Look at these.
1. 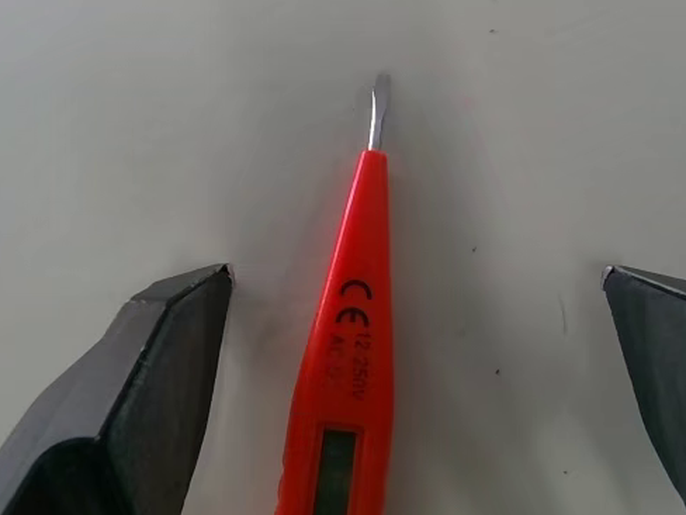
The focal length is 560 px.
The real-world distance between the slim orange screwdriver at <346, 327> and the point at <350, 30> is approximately 2.3 inches.
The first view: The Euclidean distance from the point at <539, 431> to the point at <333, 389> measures 1.6 inches.
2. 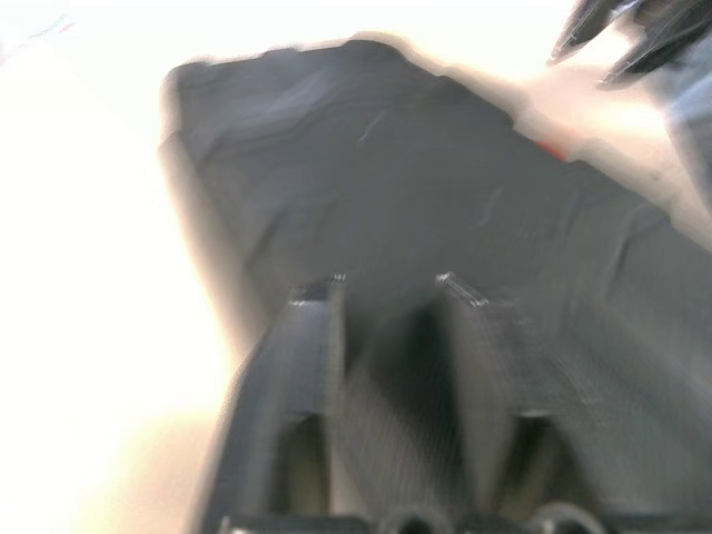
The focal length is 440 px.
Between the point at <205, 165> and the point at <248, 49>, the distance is 3.1 inches.
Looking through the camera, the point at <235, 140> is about 6.8 inches away.
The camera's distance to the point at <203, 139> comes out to 6.9 inches.
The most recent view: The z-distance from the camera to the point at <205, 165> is 6.5 inches.
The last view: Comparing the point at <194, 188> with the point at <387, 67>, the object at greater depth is the point at <387, 67>.
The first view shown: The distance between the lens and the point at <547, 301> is 4.1 inches.
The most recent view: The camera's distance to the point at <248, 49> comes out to 8.2 inches.
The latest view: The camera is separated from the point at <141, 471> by 4.1 inches.
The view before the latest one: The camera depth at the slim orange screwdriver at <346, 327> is 3.6 inches.
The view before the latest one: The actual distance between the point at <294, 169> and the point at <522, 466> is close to 2.7 inches.
